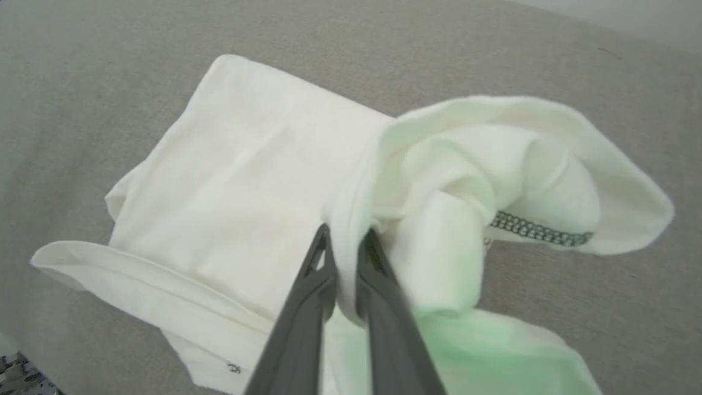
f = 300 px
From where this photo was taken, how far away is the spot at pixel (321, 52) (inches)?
10.4in
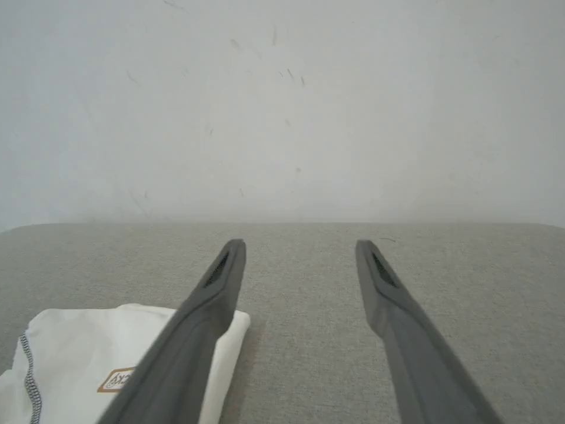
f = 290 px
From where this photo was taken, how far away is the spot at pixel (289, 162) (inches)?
21.3in
